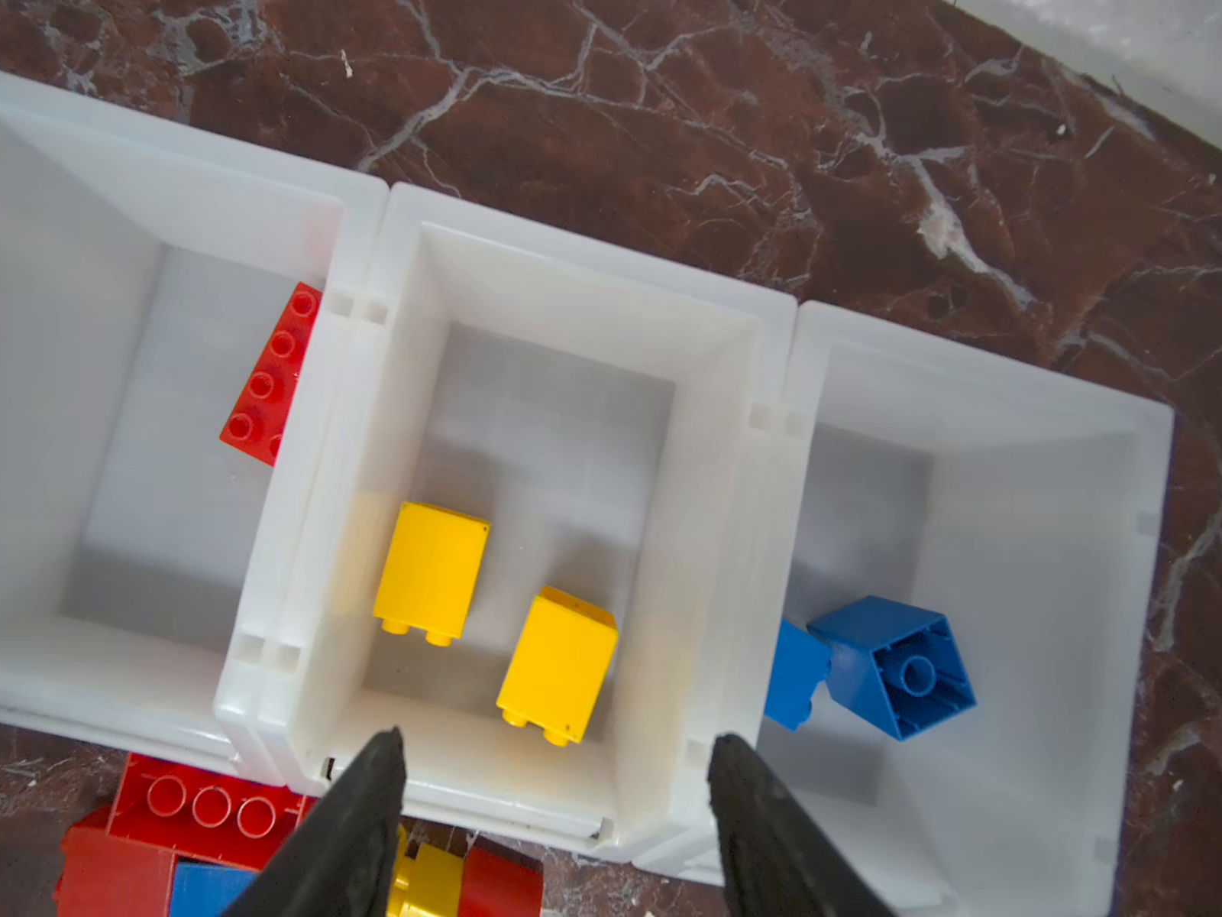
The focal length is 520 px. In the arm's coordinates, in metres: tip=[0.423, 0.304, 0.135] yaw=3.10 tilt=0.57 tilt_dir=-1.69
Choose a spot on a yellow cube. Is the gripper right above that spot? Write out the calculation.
Yellow cube: at (566, 644)
Going straight down, the gripper lands at: (534, 640)
Gap right in the image ~ 0.012 m
Gap up in the image ~ -0.001 m
Image right, in the arm's axes = (cos(yaw), sin(yaw)) = (cos(3.10), sin(3.10)) = (-0.999, 0.042)
Image up, in the arm's axes = (-sin(yaw), cos(yaw)) = (-0.042, -0.999)
Move = gap right * image right + gap up * image up = 0.012 * (-0.999, 0.042) + (-0.001) * (-0.042, -0.999) = (-0.012, 0.002) m
New position = tip + move = (0.423, 0.304) + (-0.012, 0.002) = (0.411, 0.306) m
Length of the move = sqrt((-0.012)**2 + 0.002**2) = 0.012 m
Lined up (within 0.02 m)? 0.012 < 0.02, so yes
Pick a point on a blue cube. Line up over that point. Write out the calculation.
Blue cube: at (897, 673)
Going straight down, the gripper lands at: (534, 640)
Gap right in the image ~ 0.129 m
Gap up in the image ~ -0.011 m
Image right, in the arm's axes = (cos(yaw), sin(yaw)) = (cos(3.10), sin(3.10)) = (-0.999, 0.042)
Image up, in the arm's axes = (-sin(yaw), cos(yaw)) = (-0.042, -0.999)
Move = gap right * image right + gap up * image up = 0.129 * (-0.999, 0.042) + (-0.011) * (-0.042, -0.999) = (-0.128, 0.016) m
New position = tip + move = (0.423, 0.304) + (-0.128, 0.016) = (0.295, 0.320) m
Length of the move = sqrt((-0.128)**2 + 0.016**2) = 0.129 m
Lined up to begin with (within 0.02 m)? 0.129 >= 0.02, so no
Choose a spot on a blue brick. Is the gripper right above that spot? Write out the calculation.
Blue brick: at (205, 886)
Going straight down, the gripper lands at: (534, 640)
Gap right in the image ~ -0.120 m
Gap up in the image ~ -0.085 m
Image right, in the arm's axes = (cos(yaw), sin(yaw)) = (cos(3.10), sin(3.10)) = (-0.999, 0.042)
Image up, in the arm's axes = (-sin(yaw), cos(yaw)) = (-0.042, -0.999)
Move = gap right * image right + gap up * image up = -0.120 * (-0.999, 0.042) + (-0.085) * (-0.042, -0.999) = (0.123, 0.080) m
New position = tip + move = (0.423, 0.304) + (0.123, 0.080) = (0.546, 0.384) m
Length of the move = sqrt(0.123**2 + 0.080**2) = 0.147 m
Lined up (within 0.02 m)? 0.147 >= 0.02, so no
